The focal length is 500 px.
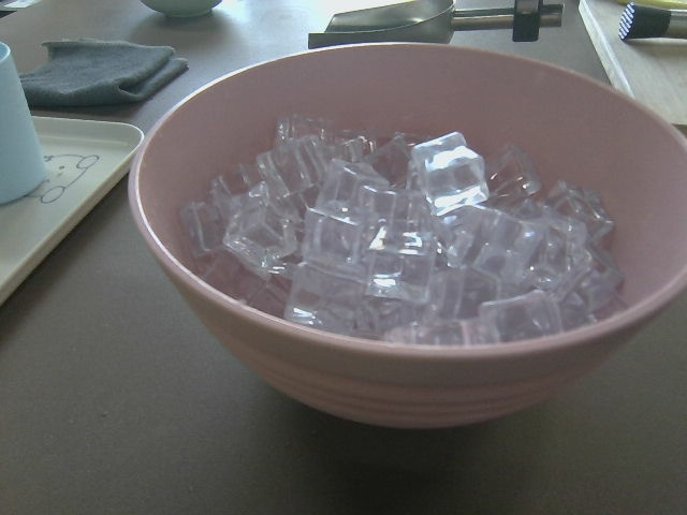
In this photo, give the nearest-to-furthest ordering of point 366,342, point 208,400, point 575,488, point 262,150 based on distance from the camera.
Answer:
point 366,342 → point 575,488 → point 208,400 → point 262,150

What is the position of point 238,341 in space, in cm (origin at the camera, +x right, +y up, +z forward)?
(-2.9, -2.2, 13.7)

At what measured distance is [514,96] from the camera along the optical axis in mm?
246

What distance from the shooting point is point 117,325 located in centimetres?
24.8

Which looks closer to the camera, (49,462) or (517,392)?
(517,392)

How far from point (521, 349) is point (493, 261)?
0.223 ft

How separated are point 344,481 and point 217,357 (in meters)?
0.082

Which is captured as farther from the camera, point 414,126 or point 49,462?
point 414,126

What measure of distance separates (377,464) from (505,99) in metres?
0.181

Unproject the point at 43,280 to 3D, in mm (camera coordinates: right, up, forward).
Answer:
(-164, -11, 272)

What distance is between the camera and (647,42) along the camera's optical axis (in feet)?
1.561

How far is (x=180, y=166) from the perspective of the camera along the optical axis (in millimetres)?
204

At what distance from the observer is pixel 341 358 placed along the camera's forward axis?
0.384 ft

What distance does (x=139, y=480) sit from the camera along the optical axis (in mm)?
190

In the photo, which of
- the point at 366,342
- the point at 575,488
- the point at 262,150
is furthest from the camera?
the point at 262,150

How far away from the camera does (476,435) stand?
201 millimetres

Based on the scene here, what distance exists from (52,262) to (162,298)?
0.254ft

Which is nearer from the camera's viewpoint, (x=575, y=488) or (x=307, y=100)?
(x=575, y=488)

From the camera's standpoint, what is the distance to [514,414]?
20.7 cm

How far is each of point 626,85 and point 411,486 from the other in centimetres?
38.0

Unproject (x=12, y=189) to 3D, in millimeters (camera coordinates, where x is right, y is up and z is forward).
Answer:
(-212, 46, 318)

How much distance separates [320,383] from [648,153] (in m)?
0.160

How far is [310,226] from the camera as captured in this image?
187 millimetres
